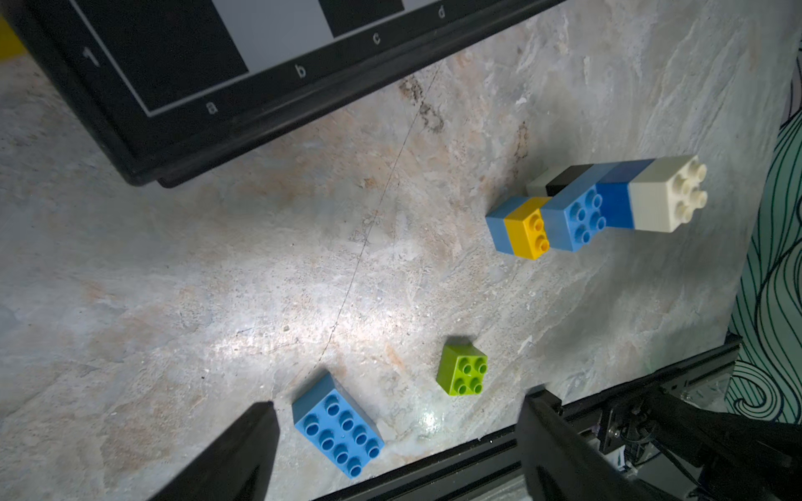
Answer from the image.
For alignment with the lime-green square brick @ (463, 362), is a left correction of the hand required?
no
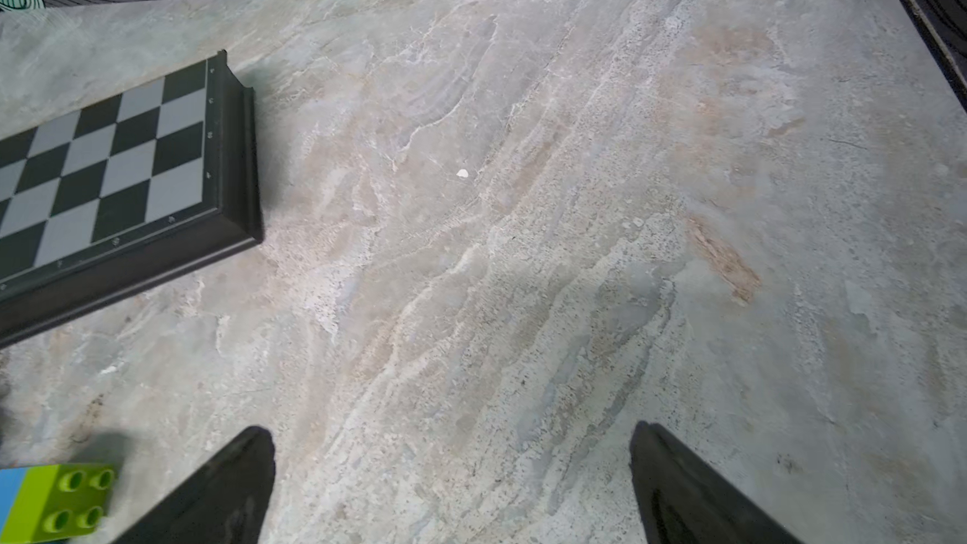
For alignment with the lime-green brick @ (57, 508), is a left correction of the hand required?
yes
